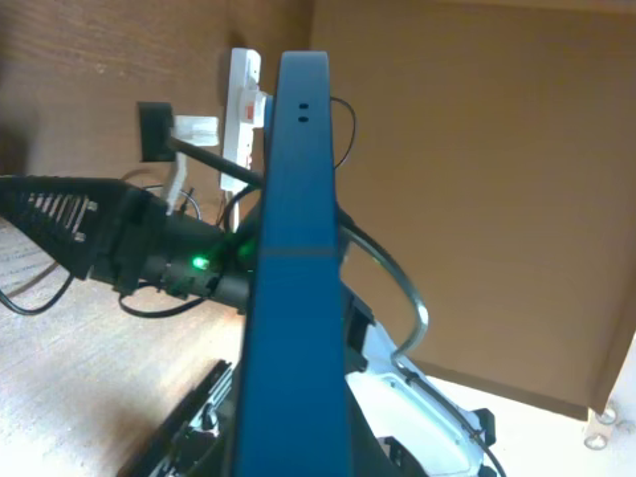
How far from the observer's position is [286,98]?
12.3 centimetres

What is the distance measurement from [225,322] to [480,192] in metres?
0.59

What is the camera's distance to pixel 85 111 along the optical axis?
1.194 ft

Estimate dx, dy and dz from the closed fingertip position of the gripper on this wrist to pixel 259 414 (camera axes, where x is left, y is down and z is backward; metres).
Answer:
(0.006, -0.007, 0.029)

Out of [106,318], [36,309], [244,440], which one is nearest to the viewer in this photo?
[244,440]

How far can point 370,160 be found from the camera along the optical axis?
3.228 ft

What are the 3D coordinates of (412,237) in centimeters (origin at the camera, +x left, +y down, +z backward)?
(-21.7, -0.2, -99.4)

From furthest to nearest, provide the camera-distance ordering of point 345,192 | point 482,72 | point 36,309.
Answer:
point 345,192, point 482,72, point 36,309

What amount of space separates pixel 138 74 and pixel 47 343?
26.7 centimetres

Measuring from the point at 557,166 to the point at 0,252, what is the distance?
93.8cm

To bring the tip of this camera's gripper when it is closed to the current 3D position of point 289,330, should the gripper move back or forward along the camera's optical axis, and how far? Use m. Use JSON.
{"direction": "back", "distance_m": 0.020}

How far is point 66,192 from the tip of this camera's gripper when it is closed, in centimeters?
23.9

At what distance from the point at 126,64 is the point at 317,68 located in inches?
13.47

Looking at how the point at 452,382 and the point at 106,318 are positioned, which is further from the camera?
the point at 452,382

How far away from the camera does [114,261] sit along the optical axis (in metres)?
0.27

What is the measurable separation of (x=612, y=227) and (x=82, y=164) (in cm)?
96.1

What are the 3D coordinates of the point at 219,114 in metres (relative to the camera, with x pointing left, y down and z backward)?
(0.139, -0.175, -0.606)

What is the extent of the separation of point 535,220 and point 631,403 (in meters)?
2.53

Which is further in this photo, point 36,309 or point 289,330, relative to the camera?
point 36,309

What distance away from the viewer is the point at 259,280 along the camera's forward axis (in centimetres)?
8.2

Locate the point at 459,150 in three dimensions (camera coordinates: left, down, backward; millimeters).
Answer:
(-302, -189, -926)

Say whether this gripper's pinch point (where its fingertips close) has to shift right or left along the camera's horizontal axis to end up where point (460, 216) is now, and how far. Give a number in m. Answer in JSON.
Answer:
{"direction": "right", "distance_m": 0.317}

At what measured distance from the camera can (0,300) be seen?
12.33 inches

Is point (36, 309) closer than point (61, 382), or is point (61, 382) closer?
point (36, 309)

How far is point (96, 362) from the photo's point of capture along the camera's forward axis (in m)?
0.44

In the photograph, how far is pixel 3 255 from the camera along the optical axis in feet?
1.02

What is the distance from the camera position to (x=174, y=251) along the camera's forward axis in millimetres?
298
